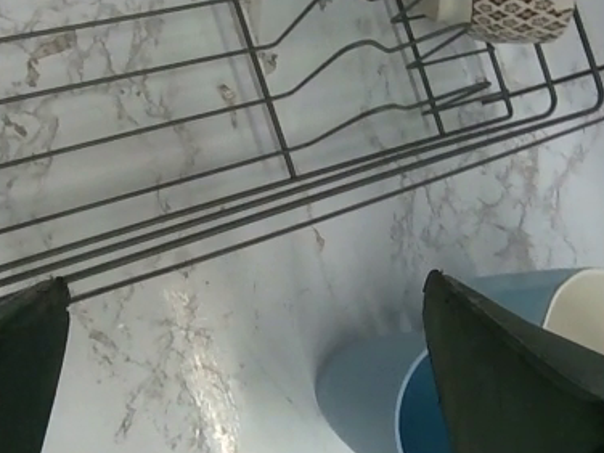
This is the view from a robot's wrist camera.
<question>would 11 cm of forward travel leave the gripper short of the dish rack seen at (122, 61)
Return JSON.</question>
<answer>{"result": true}</answer>
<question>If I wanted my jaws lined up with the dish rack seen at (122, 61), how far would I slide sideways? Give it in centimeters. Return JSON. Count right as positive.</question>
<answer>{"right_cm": -6.9}</answer>
